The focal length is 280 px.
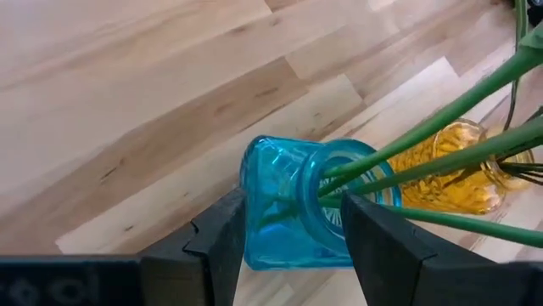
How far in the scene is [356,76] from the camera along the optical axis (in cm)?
28.7

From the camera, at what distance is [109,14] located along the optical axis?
0.737ft

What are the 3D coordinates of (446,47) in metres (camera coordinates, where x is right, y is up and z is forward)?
(0.216, 0.135, 0.340)

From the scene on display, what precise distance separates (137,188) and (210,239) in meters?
0.160

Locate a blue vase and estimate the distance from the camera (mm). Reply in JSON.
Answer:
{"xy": [297, 204], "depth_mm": 135}

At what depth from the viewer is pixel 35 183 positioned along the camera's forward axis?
0.601 feet

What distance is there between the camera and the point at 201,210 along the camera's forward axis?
21.0 centimetres

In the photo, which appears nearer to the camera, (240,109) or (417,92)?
(240,109)

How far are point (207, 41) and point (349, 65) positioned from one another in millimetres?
146

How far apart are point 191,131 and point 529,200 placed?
0.387 meters

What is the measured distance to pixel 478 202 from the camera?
199 mm

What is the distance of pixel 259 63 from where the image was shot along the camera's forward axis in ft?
0.838

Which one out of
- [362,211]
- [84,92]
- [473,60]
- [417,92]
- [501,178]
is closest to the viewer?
[362,211]

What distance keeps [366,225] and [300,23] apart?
252 millimetres

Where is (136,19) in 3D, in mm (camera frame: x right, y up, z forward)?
(-116, 114, 230)

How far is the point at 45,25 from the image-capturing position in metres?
0.208

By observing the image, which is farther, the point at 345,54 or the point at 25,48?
the point at 345,54

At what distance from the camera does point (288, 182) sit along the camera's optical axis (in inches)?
5.49
